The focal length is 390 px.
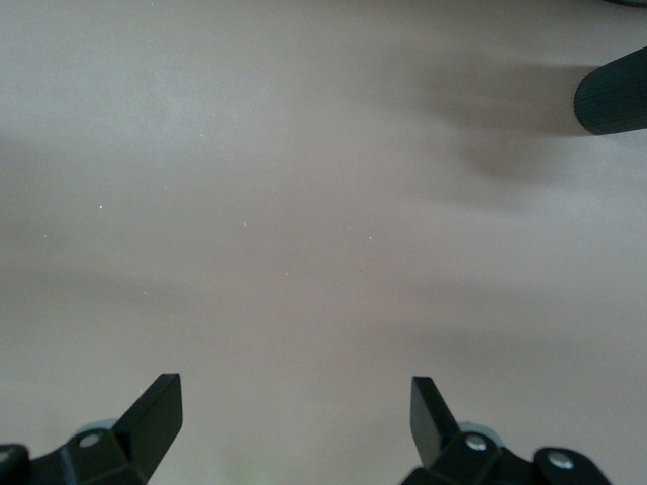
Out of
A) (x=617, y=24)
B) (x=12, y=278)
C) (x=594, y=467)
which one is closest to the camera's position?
(x=594, y=467)

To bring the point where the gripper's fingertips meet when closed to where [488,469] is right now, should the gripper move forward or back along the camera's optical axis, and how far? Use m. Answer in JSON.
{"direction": "back", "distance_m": 0.068}

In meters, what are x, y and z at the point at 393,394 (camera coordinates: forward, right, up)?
(0.632, 0.110, -0.244)

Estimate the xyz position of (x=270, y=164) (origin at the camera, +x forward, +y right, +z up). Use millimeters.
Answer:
(577, -82, 118)

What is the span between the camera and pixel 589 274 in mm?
593

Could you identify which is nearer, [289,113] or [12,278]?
[289,113]

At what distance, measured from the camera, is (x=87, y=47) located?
55.6cm

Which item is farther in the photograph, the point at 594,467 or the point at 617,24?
the point at 617,24

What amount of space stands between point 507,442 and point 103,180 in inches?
30.17

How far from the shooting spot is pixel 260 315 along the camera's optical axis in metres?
0.616

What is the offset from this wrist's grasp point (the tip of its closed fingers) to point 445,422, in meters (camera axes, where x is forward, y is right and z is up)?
(-0.049, 0.046, 0.007)

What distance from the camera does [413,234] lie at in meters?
0.590

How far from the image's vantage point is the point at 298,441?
2.132 feet

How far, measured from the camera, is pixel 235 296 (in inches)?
24.06

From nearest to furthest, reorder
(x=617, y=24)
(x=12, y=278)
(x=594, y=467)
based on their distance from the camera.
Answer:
(x=594, y=467), (x=617, y=24), (x=12, y=278)

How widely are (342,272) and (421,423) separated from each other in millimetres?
468

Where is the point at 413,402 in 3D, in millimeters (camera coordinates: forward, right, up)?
(141, 32, -57)

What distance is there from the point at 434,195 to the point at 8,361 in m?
0.734

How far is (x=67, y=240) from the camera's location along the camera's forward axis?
603 mm

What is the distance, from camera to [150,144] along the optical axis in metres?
0.576

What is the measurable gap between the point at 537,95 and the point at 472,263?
0.257 metres

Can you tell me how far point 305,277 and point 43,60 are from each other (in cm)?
49.4

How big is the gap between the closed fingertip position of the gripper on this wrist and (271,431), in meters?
0.552

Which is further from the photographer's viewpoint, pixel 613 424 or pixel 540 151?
pixel 613 424

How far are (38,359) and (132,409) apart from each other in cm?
67.1

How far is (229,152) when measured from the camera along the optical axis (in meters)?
0.576

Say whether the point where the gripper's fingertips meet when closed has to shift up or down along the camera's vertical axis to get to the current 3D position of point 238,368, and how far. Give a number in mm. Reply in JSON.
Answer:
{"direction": "down", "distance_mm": 141}
